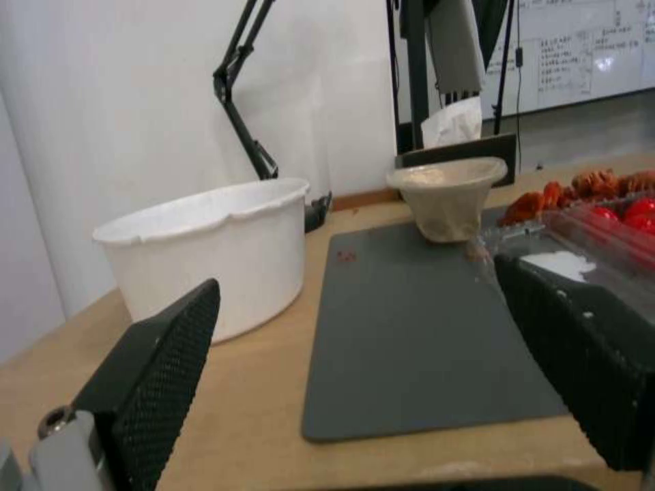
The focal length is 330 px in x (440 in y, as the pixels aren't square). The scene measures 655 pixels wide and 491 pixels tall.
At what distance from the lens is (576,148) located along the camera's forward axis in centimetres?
263.8

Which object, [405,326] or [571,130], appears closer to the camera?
[405,326]

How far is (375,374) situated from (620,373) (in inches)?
6.80

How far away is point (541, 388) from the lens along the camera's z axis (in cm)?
19.2

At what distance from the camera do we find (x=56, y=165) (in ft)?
2.653

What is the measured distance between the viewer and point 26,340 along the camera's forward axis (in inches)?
30.13

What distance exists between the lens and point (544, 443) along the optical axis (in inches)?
6.40

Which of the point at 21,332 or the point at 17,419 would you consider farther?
the point at 21,332

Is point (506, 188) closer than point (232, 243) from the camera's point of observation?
No

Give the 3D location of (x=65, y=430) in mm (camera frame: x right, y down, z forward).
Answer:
(-49, 26, 62)

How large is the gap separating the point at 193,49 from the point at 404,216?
0.549 m

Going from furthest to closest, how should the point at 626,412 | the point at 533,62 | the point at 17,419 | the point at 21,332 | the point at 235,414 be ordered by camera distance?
the point at 533,62
the point at 21,332
the point at 17,419
the point at 235,414
the point at 626,412

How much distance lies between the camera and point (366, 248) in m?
0.475

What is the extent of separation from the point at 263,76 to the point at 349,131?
220 mm

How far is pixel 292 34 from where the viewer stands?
0.732 m

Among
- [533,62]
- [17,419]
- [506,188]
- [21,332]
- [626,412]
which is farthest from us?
[533,62]

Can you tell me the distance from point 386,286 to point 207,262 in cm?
18.0

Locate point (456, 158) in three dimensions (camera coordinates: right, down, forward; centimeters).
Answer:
(25.7, -13.3, 65.8)

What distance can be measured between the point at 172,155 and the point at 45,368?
21.06 inches

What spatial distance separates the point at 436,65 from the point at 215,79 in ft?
3.933

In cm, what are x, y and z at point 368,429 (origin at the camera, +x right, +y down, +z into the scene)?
(2.4, 7.8, 19.0)

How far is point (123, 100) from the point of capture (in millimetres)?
773

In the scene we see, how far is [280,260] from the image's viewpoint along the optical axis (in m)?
0.328
